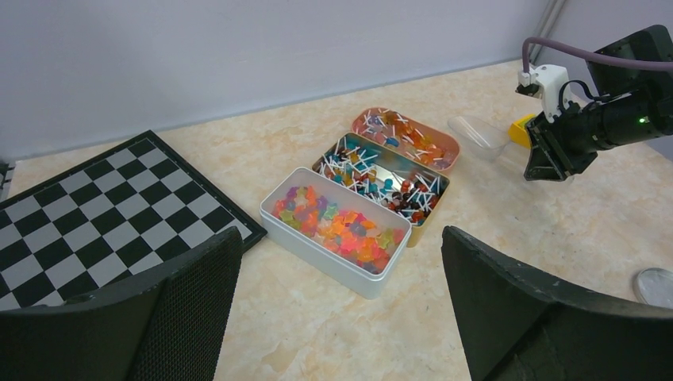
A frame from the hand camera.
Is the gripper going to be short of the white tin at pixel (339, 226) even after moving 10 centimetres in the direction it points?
yes
